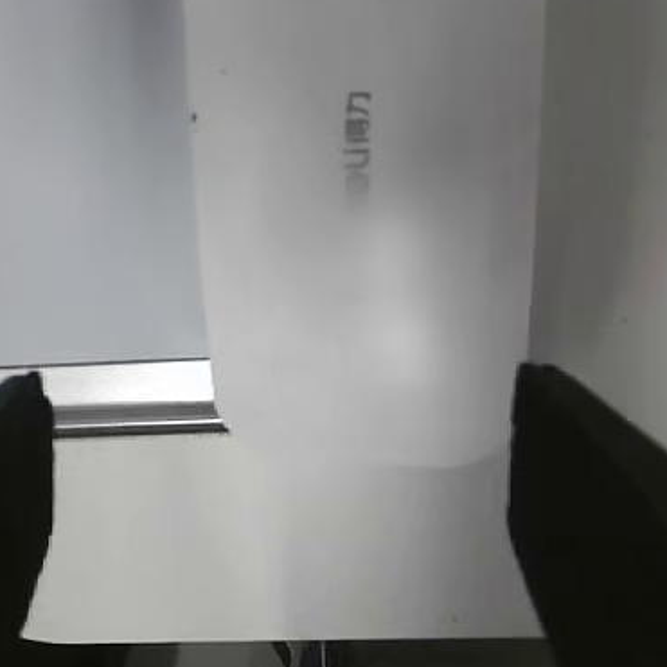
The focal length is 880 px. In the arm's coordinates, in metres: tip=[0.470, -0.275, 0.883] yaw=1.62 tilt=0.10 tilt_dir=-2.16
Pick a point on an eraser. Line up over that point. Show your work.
Eraser: pixel (364, 169)
Going straight down, the gripper lands at: (293, 291)
Gap right in the image ~ 0.012 m
Gap up in the image ~ 0.023 m
Image right, in the arm's axes = (cos(yaw), sin(yaw)) = (cos(1.62), sin(1.62)) = (-0.049, 0.999)
Image up, in the arm's axes = (-sin(yaw), cos(yaw)) = (-0.999, -0.049)
Move = gap right * image right + gap up * image up = 0.012 * (-0.049, 0.999) + 0.023 * (-0.999, -0.049) = (-0.024, 0.011) m
Goal = tip + move = (0.470, -0.275) + (-0.024, 0.011) = (0.446, -0.264) m
Distance to move = sqrt((-0.024)**2 + 0.011**2) = 0.026 m
Lined up before the move (within 0.02 m)? 0.026 >= 0.02, so no
